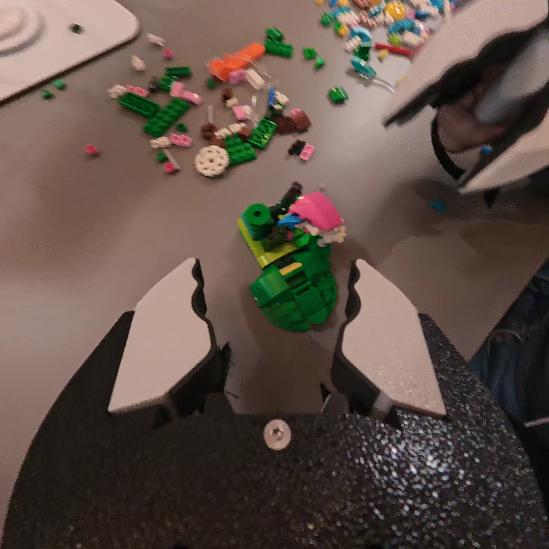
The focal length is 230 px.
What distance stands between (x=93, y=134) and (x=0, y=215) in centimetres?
9.5

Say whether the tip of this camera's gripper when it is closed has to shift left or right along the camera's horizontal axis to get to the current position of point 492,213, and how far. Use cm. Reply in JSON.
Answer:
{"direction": "right", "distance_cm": 21.0}

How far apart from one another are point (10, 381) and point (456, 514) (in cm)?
21.9

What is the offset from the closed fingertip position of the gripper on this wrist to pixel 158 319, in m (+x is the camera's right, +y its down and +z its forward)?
(-0.042, 0.026, -0.060)

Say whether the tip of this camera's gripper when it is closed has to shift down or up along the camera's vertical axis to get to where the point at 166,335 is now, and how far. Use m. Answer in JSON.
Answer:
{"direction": "down", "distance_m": 0.030}

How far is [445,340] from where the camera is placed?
0.252ft

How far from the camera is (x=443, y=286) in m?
0.19

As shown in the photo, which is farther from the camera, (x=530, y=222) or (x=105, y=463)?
(x=530, y=222)

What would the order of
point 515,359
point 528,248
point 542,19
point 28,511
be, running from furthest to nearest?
1. point 515,359
2. point 528,248
3. point 542,19
4. point 28,511

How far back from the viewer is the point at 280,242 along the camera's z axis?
0.17m

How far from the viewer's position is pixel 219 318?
167mm

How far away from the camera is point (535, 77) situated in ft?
0.43

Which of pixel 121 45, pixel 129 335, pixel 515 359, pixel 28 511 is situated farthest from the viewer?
pixel 515 359

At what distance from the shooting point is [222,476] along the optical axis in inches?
1.72

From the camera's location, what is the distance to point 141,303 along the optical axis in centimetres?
9.0

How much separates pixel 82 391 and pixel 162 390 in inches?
0.82

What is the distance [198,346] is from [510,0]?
206 mm

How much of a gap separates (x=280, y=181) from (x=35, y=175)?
19.7 centimetres

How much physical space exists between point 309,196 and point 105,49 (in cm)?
27.4

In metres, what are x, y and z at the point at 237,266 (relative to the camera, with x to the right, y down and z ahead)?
(-0.029, -0.006, 0.180)

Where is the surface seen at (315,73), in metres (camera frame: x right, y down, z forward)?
(0.046, -0.223, 0.255)

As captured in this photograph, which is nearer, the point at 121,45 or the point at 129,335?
the point at 129,335

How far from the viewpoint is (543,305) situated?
0.28 meters

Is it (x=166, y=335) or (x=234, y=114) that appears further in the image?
(x=234, y=114)

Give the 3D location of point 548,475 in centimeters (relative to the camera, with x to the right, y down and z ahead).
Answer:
(21.1, 15.5, 17.7)

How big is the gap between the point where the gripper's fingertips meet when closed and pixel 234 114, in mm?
173

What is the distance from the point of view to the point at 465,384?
0.06 meters
